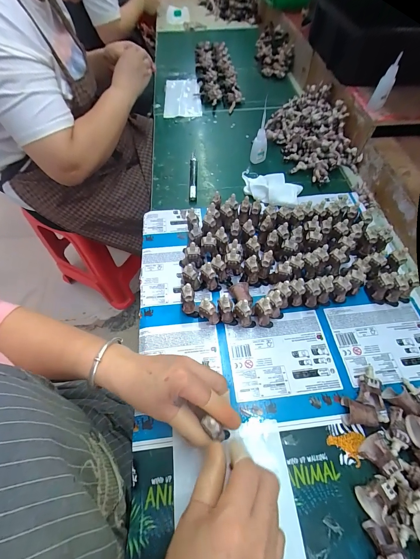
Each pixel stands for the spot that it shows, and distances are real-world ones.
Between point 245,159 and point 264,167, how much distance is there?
1.80 inches

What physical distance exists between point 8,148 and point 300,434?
80.3 centimetres

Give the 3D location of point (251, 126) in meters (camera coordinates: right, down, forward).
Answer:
(0.099, -0.364, 0.609)

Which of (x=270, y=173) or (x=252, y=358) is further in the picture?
(x=270, y=173)

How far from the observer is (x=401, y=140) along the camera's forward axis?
1.600 feet

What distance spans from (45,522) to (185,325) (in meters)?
0.234

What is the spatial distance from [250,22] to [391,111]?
84.3 centimetres

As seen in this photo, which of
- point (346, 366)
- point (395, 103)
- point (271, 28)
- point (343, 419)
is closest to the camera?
point (343, 419)

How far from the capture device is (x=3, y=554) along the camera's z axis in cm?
13.5

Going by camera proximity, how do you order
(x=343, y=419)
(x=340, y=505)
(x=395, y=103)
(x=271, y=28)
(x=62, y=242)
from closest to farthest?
1. (x=340, y=505)
2. (x=343, y=419)
3. (x=395, y=103)
4. (x=271, y=28)
5. (x=62, y=242)

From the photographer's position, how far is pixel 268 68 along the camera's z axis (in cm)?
74.2

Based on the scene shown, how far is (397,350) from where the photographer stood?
1.131 ft

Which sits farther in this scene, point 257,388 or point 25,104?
point 25,104

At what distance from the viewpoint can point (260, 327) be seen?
363 millimetres

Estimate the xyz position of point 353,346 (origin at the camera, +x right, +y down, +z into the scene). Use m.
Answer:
(0.195, 0.090, 0.347)

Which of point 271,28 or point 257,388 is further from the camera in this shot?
point 271,28

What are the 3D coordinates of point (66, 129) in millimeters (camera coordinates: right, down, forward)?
(-289, -302, 514)

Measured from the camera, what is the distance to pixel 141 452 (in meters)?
0.286

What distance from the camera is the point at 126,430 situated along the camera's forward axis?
360 millimetres

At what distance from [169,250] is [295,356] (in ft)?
0.833

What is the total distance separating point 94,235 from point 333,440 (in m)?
0.752

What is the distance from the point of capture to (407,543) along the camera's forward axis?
0.817ft

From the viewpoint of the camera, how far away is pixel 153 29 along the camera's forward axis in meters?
1.322
